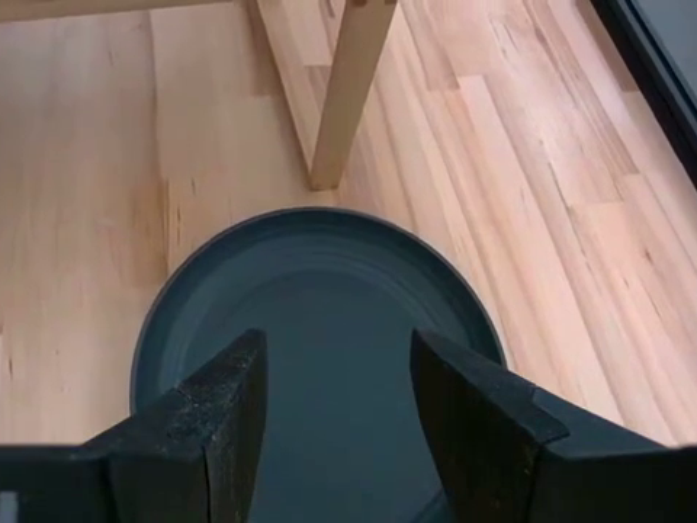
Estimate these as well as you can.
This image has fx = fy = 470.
- Please tell me the depth of the spot at (x=294, y=122) as seen from the camera.
- about 335 mm
- What distance is the spot at (x=333, y=240) from the camera at?
- about 284 mm
- Find the dark grey plate and give the pixel.
- (x=318, y=291)
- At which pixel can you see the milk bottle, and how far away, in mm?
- I can't find the milk bottle in this picture.
